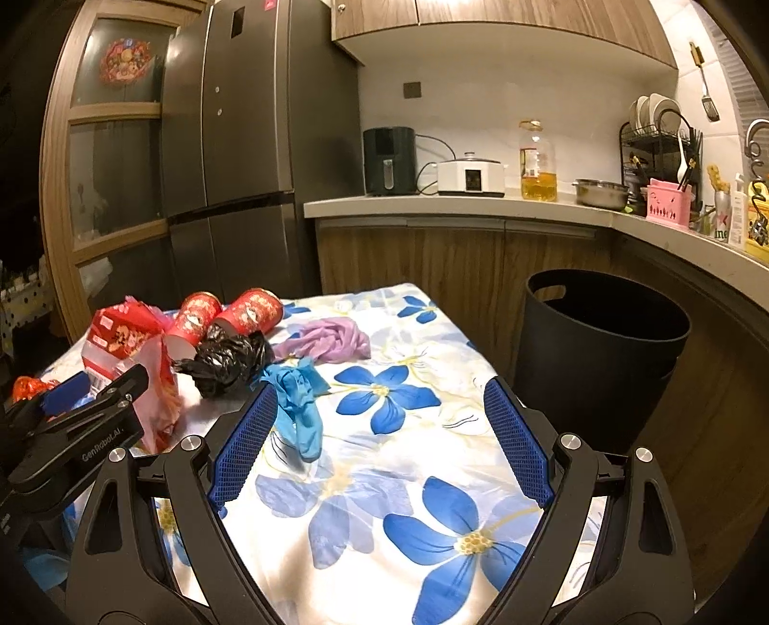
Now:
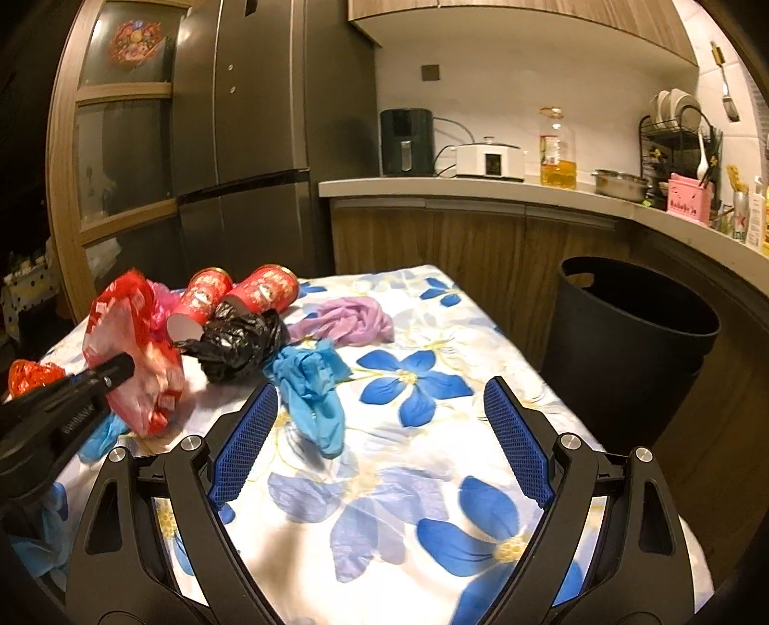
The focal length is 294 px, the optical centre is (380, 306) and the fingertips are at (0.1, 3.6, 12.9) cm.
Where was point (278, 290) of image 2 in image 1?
[263, 312]
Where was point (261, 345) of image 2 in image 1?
[248, 364]
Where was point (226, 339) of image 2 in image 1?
[216, 358]
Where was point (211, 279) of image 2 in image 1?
[202, 303]
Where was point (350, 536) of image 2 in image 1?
[326, 529]
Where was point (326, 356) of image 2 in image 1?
[305, 372]
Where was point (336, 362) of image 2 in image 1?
[314, 377]
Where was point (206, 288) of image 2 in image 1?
[198, 311]
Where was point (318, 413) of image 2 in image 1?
[298, 423]
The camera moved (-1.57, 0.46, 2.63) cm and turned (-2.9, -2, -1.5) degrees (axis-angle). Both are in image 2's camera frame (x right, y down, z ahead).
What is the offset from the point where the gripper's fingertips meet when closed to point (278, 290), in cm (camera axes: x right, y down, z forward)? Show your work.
Same point in image 1: (263, 312)
Lens distortion: small
Without the rotation = (263, 312) rotated by (2.9, 2, 1.5) degrees = (275, 294)
Shift in y = 294 - 290 = 4 px, too small to triangulate
Depth by eye ≈ 32.3 cm
Right of the camera ≈ -11.8 cm
Down from the camera ≈ -1.9 cm
From the fingertips = (right, down, depth) - fingertips = (-11.8, -1.9, 32.3) - (0.1, 3.6, 12.9) = (-11.9, -5.5, 19.4) cm
Would the fingertips close on that exact spot? no
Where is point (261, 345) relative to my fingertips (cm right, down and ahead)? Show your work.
Same point in image 1: (248, 364)
Lens distortion: small
Without the rotation = (248, 364) rotated by (2.9, 2, 1.5) degrees = (260, 345)
Shift in x = 260 - 261 = -1 px, too small to triangulate
Depth by eye ≈ 21.4 cm
Right of the camera ≈ -9.3 cm
Down from the camera ≈ 3.1 cm
From the fingertips = (right, down, depth) - fingertips = (-9.3, 3.1, 21.4) - (0.1, 3.6, 12.9) = (-9.4, -0.5, 8.5) cm
Would the fingertips close on that exact spot? no
